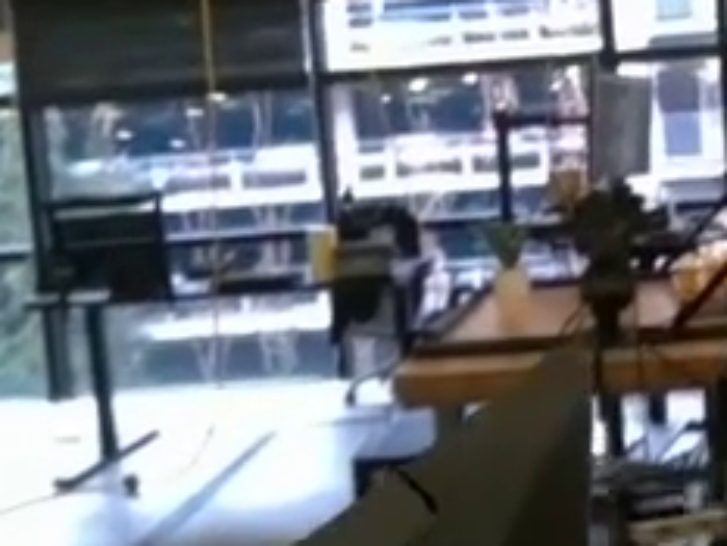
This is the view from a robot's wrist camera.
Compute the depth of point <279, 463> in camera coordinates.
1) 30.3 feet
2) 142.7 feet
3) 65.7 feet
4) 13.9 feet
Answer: 4
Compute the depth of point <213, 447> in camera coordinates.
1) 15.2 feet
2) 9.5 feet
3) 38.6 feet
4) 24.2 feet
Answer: 1
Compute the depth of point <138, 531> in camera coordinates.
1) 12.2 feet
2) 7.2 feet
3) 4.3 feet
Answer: 1
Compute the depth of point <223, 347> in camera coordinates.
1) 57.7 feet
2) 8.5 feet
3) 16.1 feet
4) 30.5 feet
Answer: 3
